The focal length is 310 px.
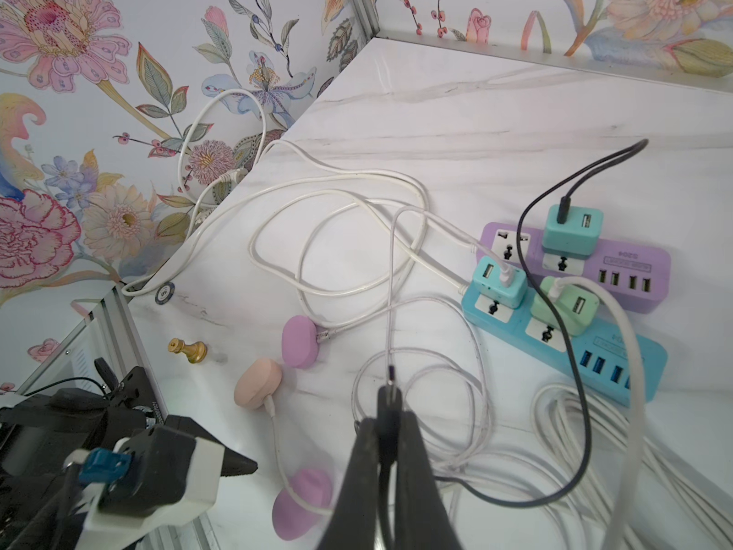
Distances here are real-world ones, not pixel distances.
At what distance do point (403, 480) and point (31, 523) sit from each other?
243mm

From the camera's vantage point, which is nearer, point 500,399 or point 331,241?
point 500,399

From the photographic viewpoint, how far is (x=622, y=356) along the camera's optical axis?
0.242 m

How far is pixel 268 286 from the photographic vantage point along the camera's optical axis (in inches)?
18.30

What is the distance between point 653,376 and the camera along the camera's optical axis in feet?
0.757

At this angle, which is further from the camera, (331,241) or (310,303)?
(331,241)

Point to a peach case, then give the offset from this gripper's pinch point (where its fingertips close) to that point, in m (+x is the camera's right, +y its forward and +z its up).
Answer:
(259,383), offset (-0.132, 0.280, -0.073)

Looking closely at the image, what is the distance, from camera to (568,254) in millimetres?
279

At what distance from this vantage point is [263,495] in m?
0.342

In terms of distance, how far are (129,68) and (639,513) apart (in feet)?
2.563

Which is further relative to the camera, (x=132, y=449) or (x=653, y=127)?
(x=653, y=127)

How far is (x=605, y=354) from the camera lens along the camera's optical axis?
247 millimetres

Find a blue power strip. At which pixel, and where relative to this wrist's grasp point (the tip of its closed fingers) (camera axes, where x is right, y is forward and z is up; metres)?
[614,352], offset (0.198, 0.148, -0.011)

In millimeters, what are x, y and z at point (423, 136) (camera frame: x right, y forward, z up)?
(90, 467, 201)

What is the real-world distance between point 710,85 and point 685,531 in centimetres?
42.6

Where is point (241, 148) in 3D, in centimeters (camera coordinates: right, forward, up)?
(-26.2, 64.9, 25.0)

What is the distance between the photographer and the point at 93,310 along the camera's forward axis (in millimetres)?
615

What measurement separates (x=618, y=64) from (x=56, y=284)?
3.111 feet

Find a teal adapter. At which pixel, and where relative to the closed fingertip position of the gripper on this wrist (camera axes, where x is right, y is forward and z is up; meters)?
(570, 228), offset (0.169, 0.156, 0.084)

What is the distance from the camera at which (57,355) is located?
0.597 m
